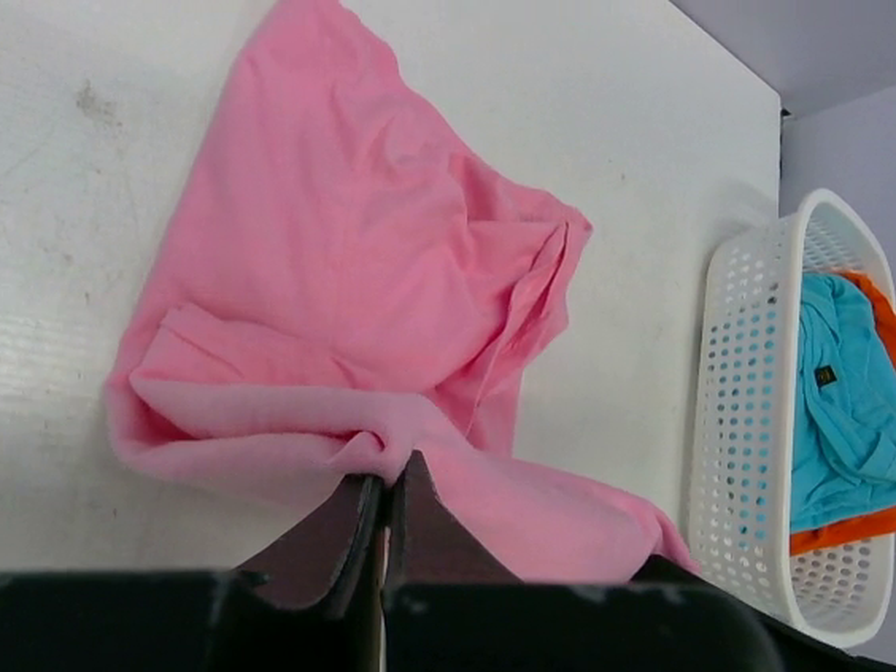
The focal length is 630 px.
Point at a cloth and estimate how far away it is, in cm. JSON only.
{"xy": [861, 453], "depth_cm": 54.1}
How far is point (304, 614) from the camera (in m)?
0.042
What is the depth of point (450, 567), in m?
0.079
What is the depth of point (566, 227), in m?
0.381
